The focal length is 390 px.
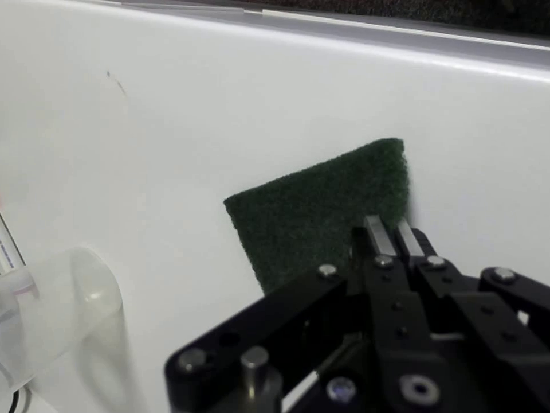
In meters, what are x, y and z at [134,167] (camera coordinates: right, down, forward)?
(-0.098, -0.028, 0.282)

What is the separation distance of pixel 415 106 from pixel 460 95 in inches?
0.72

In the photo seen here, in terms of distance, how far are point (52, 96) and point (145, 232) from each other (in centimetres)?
12.5

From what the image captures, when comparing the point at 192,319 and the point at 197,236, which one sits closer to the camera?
the point at 197,236

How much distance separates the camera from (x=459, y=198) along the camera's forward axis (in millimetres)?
163

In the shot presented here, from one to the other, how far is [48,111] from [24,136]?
56 millimetres

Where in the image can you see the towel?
(304, 218)

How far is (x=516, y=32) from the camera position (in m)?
0.831

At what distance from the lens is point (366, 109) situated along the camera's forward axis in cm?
17.3

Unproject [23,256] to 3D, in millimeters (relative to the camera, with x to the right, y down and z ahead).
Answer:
(-278, 55, 451)

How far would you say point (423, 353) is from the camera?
0.255ft

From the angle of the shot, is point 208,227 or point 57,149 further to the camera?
point 57,149

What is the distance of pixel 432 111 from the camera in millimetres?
157

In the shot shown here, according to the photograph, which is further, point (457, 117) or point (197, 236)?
point (197, 236)

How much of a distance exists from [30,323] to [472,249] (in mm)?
320

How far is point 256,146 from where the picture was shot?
0.215 meters

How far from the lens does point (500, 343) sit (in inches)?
3.21

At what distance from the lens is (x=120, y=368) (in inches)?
16.53
